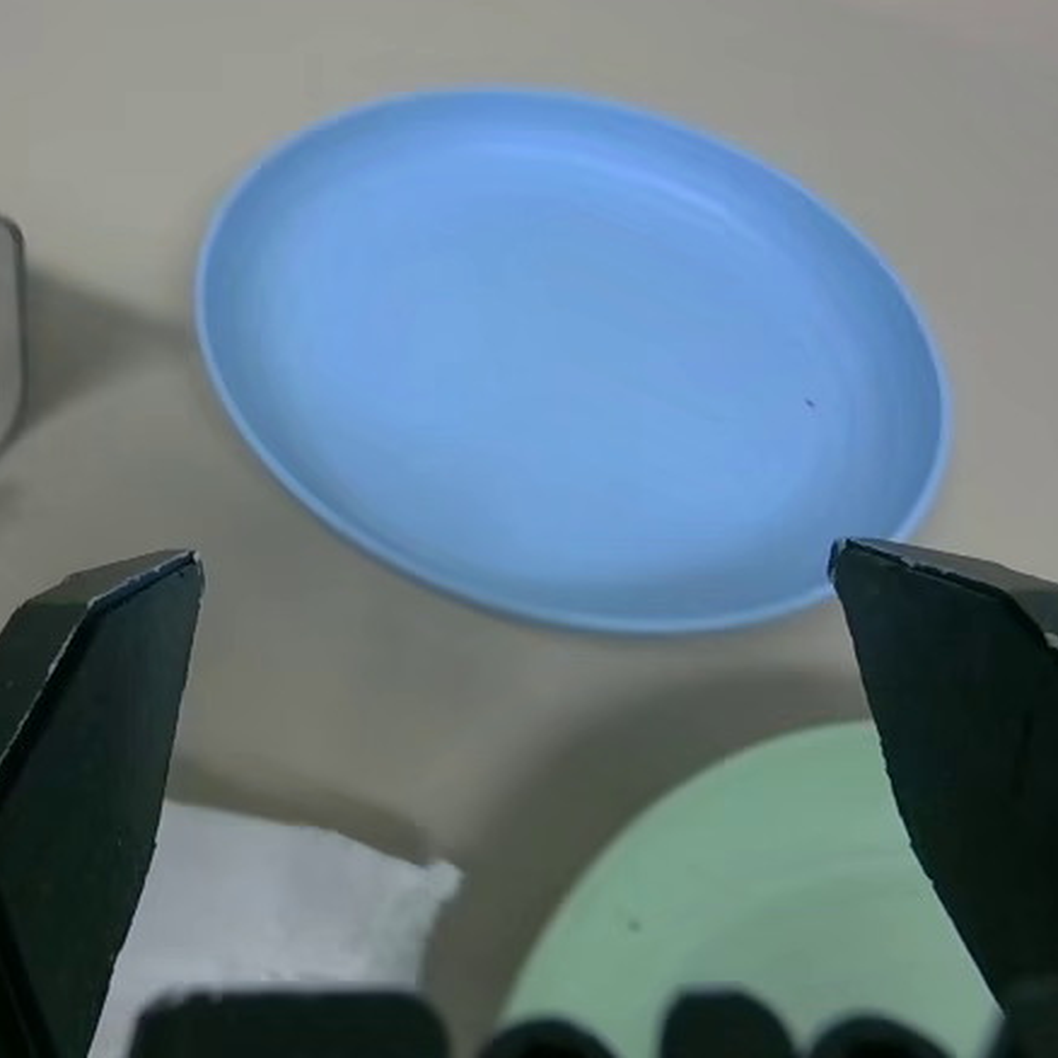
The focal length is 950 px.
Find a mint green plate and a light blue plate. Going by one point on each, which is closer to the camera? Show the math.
Mint green plate: at (771, 878), depth ≈ 17.8 cm
Light blue plate: at (547, 344), depth ≈ 26.1 cm
Depths: 17.8 < 26.1
Answer: mint green plate
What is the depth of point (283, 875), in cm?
17.4
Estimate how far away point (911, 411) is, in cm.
24.9
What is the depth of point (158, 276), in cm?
25.8
